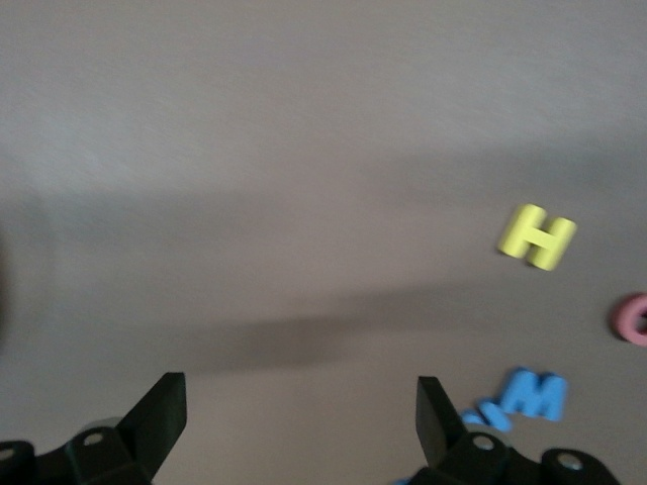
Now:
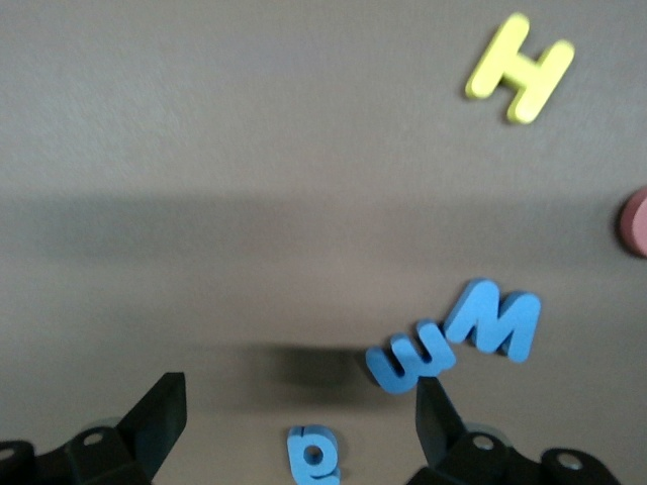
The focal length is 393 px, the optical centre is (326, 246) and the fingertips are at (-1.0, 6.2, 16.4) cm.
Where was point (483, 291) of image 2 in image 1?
[524, 378]
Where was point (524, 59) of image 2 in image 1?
[539, 229]
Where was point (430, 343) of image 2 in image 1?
[489, 414]
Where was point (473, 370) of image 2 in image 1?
[525, 430]
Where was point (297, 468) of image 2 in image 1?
out of view
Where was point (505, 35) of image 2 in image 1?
[527, 220]
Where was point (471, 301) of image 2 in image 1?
[516, 384]
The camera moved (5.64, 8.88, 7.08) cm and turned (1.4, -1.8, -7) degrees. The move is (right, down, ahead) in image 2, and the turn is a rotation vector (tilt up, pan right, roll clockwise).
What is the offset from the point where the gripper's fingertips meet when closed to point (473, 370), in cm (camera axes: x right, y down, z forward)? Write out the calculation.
In image 1: (525, 430)
Lens distortion: small
Without the rotation = (525, 430) rotated by (-1.4, 1.8, 7) degrees = (518, 469)
Shift in y = 469 − 370 = 99 px
Pixels from centre = 469 − 246 = 223 px
Depth = (focal length × move down − pixels from centre × move ahead) / shift = (393 × 8.88 − 223 × 7.08) / 99 = (3489.84 − 1578.84) / 99 = 1911 / 99 = 19.3 cm
Right of the camera = (x − centre x) × depth / focal length = (473 − 326) × 19.3 / 393 = 7.2 cm
Down from the camera = (y − centre y) × depth / focal length = (370 − 246) × 19.3 / 393 = 6.1 cm
Offset = (right, down, depth) − fingertips = (7.2, 6.1, 19.3) − (-1.0, 6.2, 16.4) = (8.2, -0.1, 2.9) cm
Between the fingers? no
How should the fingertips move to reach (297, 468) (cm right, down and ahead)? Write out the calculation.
In image 1: out of view, so can't triangulate
Estimated depth ≈ 19.0 cm
Right of the camera = (x − centre x) × depth / focal length = (297 − 326) × 19.0 / 393 = -1.4 cm
Down from the camera = (y − centre y) × depth / focal length = (468 − 246) × 19.0 / 393 = 10.7 cm
Offset = (right, down, depth) − fingertips = (-1.4, 10.7, 19.0) − (-1.0, 6.2, 16.4) = (-0.4, 4.5, 2.6) cm
Between the fingers? no
